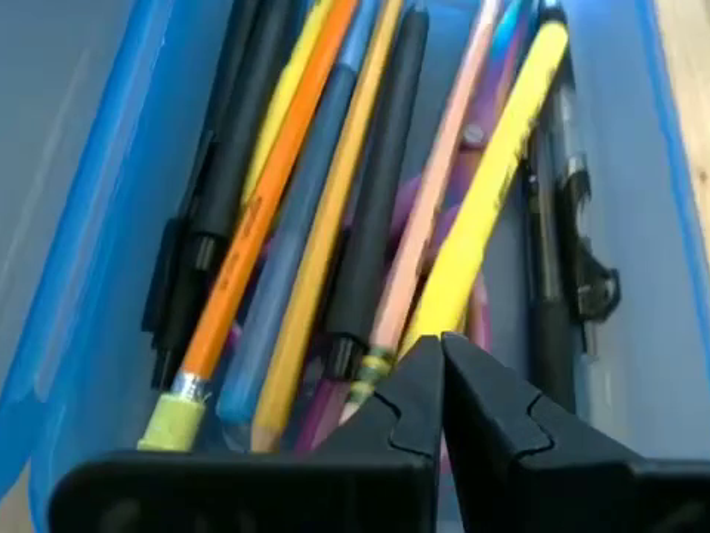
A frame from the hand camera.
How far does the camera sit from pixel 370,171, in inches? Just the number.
5.2
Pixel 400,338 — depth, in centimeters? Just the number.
11.8
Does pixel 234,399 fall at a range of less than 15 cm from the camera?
Yes
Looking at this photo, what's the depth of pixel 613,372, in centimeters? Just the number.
14.1
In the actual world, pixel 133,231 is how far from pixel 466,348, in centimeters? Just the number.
10.3
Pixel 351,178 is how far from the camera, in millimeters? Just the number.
133
